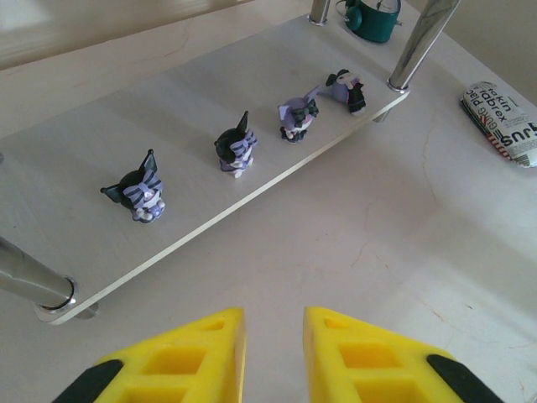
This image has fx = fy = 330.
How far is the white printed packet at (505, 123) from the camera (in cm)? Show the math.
True span ≈ 6.8 cm
Endpoints: (489, 141), (521, 107)
Apparent span = √((521 - 489)² + (141 - 107)²) = 47 px
Depth = focal length · true span / apparent span = 330 · 6.8 / 47 = 47.7 cm
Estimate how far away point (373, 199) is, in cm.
43.6
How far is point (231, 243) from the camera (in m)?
0.382
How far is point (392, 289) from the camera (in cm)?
38.0
